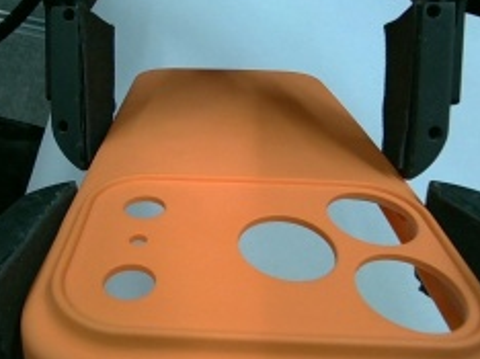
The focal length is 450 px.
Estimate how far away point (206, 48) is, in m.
0.346
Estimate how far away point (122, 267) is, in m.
0.066
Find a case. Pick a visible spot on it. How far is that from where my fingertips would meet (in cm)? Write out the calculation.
Where the fingertips would meet: at (247, 206), depth ≈ 11.2 cm
Case: at (261, 273), depth ≈ 6.6 cm
Ahead = object depth − fingertip depth = 6.6 − 11.2 = -4.6 cm
Right of the fingertips ≈ -0.2 cm
Down from the fingertips ≈ 0.7 cm
Straight-line distance = √(ahead² + right² + down²) = √((-4.6)² + (-0.2)² + 0.7²) = 4.7 cm
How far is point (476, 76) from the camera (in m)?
0.460
